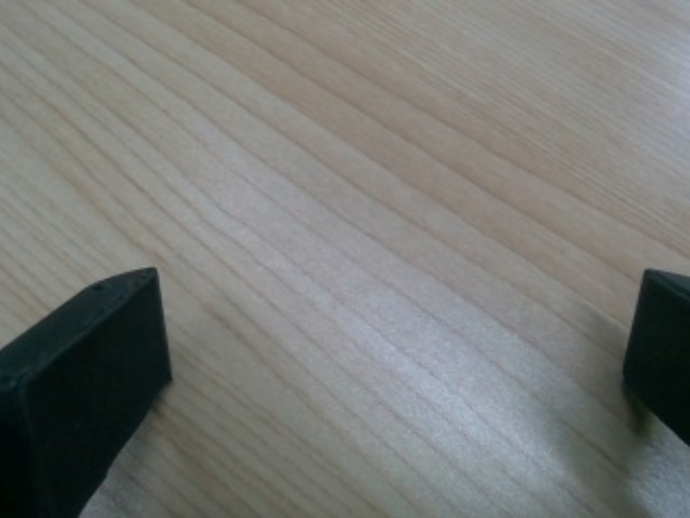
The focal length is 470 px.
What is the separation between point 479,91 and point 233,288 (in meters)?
0.085

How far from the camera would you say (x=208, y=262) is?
107 mm

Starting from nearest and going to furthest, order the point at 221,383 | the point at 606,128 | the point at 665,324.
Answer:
the point at 665,324, the point at 221,383, the point at 606,128

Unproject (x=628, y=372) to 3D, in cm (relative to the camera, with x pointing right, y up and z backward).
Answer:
(5.6, -2.2, -9.1)

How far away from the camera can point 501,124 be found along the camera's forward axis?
0.124 m

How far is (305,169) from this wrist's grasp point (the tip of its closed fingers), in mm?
36

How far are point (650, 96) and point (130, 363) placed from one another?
14.4 cm

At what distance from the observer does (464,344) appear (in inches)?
3.83

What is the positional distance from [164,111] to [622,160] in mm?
121

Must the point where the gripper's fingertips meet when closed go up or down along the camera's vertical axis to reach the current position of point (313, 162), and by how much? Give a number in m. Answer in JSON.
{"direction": "up", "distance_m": 0.031}

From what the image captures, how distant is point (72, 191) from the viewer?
0.383 feet

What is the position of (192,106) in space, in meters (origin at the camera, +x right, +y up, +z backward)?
(-0.041, 0.042, -0.128)

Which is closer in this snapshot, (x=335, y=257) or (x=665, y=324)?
(x=665, y=324)

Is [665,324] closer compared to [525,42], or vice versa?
[665,324]

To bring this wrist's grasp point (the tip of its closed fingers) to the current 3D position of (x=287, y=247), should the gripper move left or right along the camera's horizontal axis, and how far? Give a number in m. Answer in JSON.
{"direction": "left", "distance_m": 0.024}

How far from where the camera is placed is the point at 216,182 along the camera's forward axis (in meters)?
0.117

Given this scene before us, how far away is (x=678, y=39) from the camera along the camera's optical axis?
13.8 cm

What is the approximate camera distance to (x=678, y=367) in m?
0.071

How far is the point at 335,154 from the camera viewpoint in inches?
4.73

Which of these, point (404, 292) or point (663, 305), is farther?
point (404, 292)

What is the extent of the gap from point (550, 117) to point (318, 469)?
0.344 ft

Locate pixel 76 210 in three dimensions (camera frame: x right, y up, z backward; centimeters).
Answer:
(-6.5, 1.2, -11.4)

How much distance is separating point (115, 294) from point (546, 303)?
0.084 m

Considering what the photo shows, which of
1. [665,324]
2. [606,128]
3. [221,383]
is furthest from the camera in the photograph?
[606,128]

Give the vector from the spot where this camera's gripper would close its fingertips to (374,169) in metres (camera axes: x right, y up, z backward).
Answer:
(-0.003, 0.029, -0.006)

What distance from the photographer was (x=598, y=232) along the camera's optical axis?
109 millimetres
